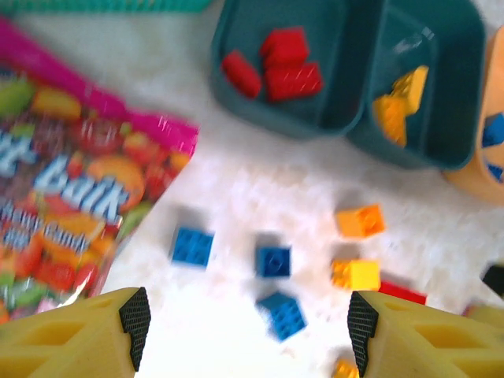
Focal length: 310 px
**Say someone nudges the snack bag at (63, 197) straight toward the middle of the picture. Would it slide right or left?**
right

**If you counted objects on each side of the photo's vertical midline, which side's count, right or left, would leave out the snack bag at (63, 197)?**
right

